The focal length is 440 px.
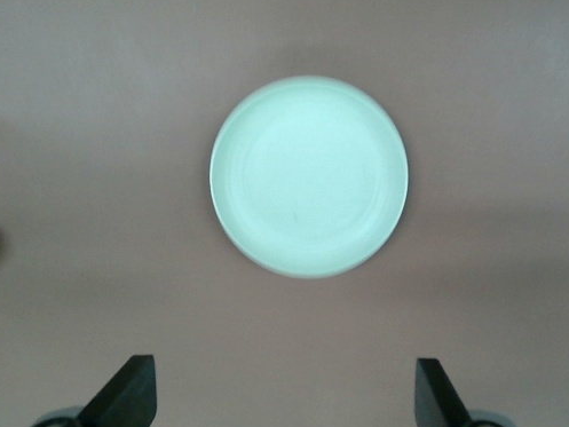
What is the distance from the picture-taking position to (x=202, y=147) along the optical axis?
20.79 inches

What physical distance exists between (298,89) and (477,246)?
0.281 metres

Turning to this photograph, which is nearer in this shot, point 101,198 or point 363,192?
point 363,192

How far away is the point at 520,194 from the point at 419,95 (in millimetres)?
166

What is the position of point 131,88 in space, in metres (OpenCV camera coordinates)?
(-0.176, -0.144, 0.523)

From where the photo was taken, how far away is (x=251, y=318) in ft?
1.842

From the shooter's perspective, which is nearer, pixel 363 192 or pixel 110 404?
pixel 110 404

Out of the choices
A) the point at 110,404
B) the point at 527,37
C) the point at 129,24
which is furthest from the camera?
the point at 129,24

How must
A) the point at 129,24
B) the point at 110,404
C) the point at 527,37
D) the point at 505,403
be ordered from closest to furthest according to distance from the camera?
the point at 110,404
the point at 527,37
the point at 129,24
the point at 505,403

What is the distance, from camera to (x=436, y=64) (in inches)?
18.98

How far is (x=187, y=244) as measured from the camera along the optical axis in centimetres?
55.3

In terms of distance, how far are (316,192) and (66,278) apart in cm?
33.4

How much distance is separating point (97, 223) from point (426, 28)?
17.73 inches

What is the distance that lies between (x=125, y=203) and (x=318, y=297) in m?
0.262

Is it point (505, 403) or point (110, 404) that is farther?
point (505, 403)

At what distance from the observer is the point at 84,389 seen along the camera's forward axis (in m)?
0.605

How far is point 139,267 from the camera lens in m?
0.565

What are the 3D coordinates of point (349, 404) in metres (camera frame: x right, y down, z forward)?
(0.085, 0.246, 0.568)

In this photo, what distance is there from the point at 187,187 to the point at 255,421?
31.8cm

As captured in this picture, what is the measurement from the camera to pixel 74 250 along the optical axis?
22.43 inches

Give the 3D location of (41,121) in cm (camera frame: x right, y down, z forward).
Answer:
(-28.6, -10.8, 54.1)

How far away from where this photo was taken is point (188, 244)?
0.553 metres

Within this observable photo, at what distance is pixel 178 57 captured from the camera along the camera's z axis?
0.510m
